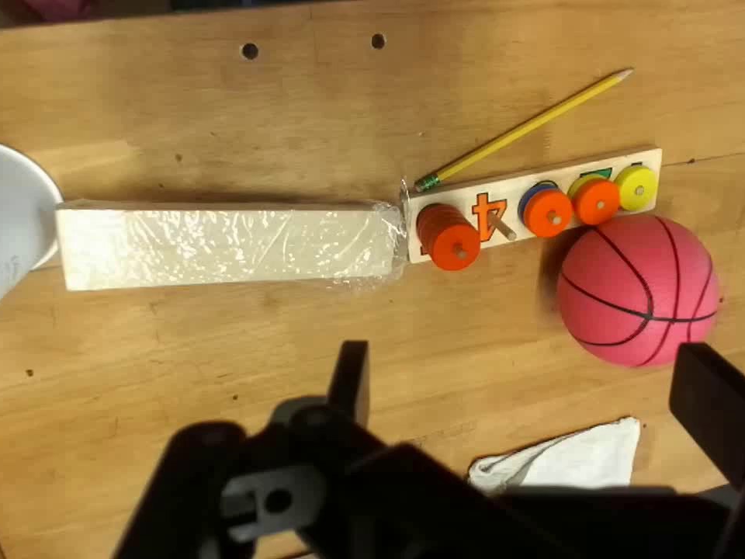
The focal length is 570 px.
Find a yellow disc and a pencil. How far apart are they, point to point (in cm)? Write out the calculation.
Yellow disc: pixel (637, 186), depth ≈ 45.0 cm
Pencil: pixel (530, 128), depth ≈ 41.5 cm
Offset across the image ≈ 9.9 cm
Depth offset = 45.0 − 41.5 = 3.5 cm
Distance = √(offset across the image² + depth offset²) = √(9.9² + 3.5²) = 10.5 cm
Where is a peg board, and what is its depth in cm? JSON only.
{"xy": [514, 184], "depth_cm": 42.6}
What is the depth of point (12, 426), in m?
0.419
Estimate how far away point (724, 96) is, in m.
0.457
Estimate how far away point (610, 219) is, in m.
0.441
